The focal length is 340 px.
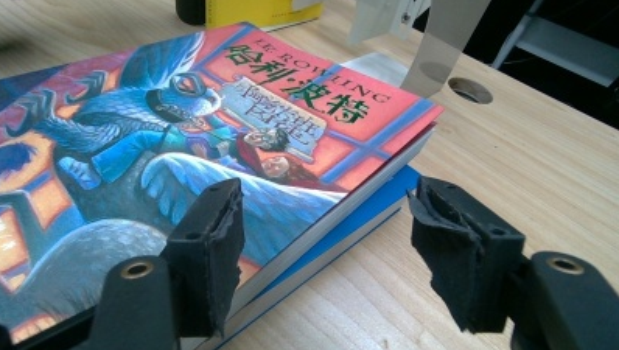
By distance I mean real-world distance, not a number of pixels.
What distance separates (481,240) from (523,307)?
1.4cm

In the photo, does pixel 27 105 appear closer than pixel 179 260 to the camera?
No

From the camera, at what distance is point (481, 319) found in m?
0.07

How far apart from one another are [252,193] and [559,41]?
6.355 ft

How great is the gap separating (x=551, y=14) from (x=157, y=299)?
2.08 metres

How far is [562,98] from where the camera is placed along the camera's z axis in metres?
1.82

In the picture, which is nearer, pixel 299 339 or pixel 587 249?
pixel 299 339

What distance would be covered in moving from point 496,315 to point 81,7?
0.41 metres

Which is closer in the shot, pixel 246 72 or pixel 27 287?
pixel 27 287

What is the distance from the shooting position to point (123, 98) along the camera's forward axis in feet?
0.56

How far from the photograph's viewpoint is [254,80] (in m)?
0.20

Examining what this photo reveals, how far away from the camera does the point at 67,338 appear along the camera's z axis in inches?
2.30

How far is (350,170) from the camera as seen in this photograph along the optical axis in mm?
153

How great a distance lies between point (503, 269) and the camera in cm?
7.0

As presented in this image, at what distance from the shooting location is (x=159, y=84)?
0.18 metres

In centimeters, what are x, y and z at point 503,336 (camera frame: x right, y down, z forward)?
(10.3, 8.6, 18.1)

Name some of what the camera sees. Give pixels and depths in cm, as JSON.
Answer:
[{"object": "blue book", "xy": [384, 201], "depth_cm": 18.2}, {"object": "colourful book", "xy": [206, 139], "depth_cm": 16.2}]

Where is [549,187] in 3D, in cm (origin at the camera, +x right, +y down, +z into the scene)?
(19.5, 1.0, 27.8)
